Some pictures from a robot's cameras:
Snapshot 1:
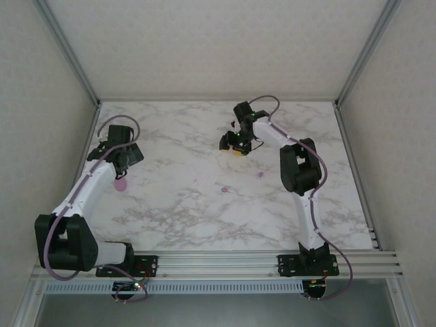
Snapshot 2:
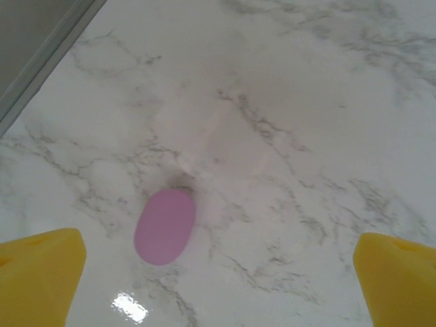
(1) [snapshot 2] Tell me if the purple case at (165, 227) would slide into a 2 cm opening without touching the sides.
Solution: Nope
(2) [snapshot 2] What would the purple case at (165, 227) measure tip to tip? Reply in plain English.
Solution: Roughly 6.0 cm.
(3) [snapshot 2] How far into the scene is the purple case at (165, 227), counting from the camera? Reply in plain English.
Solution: Looks like 20.2 cm.
